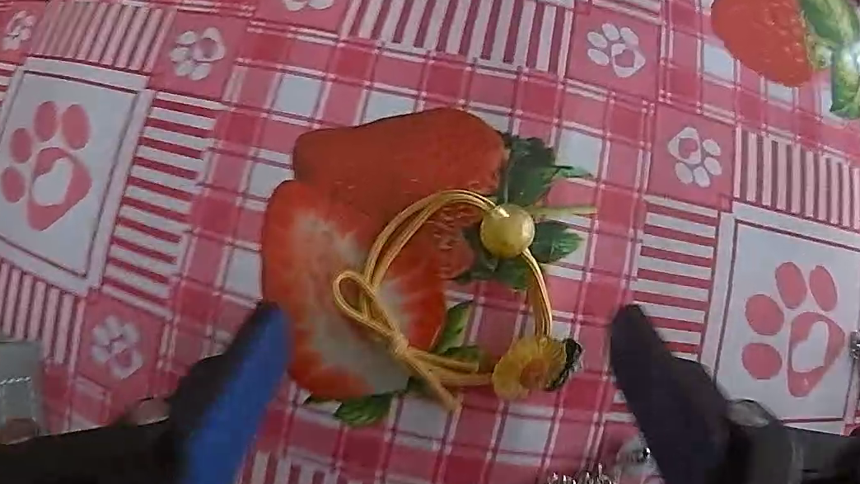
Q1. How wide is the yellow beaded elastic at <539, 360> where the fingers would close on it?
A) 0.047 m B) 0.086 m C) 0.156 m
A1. A)

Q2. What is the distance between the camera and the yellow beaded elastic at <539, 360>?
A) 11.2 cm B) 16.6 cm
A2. A)

